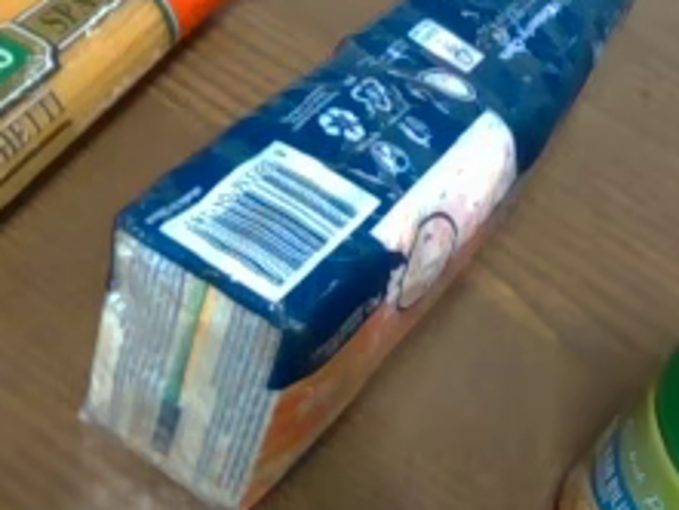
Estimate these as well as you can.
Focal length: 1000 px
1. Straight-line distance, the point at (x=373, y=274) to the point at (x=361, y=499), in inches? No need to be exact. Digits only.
3
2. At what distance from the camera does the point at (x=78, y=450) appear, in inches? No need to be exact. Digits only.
10
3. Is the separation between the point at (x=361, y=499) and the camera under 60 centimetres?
Yes.
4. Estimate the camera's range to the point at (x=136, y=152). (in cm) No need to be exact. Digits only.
33
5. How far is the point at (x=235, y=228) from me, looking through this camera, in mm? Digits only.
219
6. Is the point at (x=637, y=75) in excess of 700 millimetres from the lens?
No.
